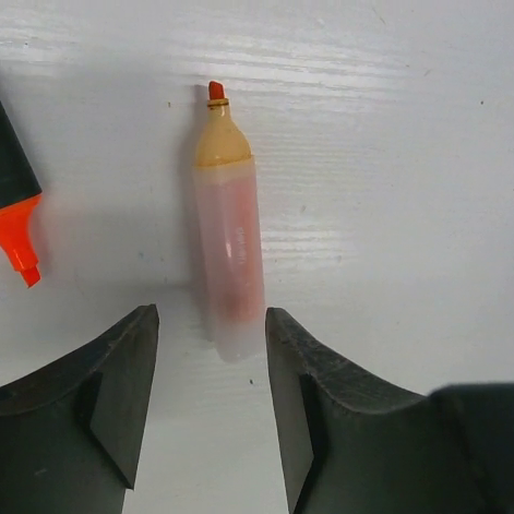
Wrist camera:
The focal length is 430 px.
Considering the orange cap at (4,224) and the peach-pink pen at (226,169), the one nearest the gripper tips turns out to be the peach-pink pen.
